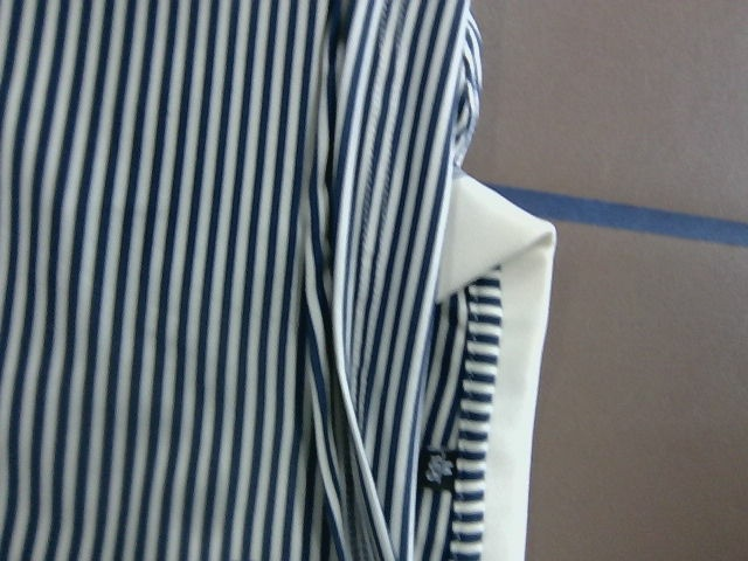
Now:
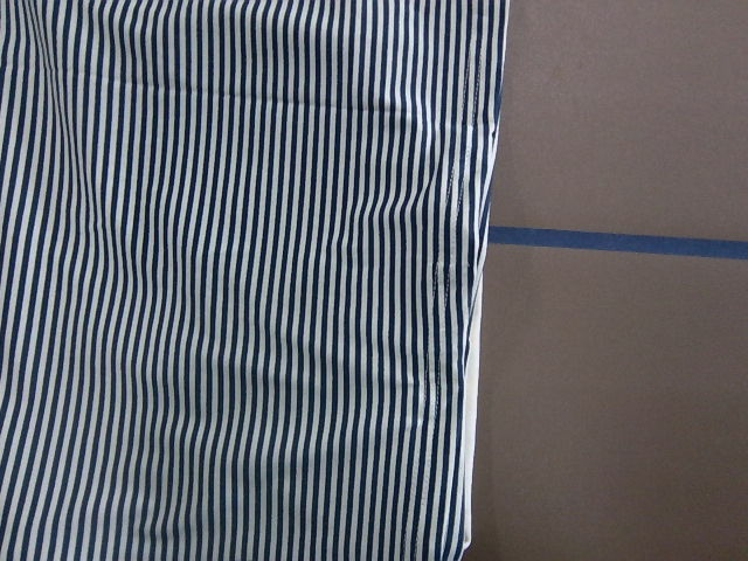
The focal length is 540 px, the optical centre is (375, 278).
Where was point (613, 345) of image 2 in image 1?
[712, 401]
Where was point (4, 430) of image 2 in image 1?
out of view
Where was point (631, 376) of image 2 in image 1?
[731, 443]
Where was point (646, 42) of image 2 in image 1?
out of view
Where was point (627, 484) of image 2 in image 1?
out of view
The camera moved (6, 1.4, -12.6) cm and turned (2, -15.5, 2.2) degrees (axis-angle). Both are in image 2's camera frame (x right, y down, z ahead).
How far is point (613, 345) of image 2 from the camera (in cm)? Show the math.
Match in image 1: (712, 401)
Lens distortion: small
Corrected for the turn = (712, 401) rotated by (-2, 15.5, -2.2) degrees = (976, 436)
Shift in x = 976 - 613 = 363 px
Pixels from centre = 976 - 375 = 601 px
Depth = (focal length * move right - pixels from centre * move ahead) / shift = (540 * 6 - 601 * (-12.6)) / 363 = (3240 - (-7572.6)) / 363 = 10812.6 / 363 = 29.8 cm
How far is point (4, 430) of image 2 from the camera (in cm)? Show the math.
Match in image 1: out of view, so can't triangulate
Depth ~ 30.7 cm
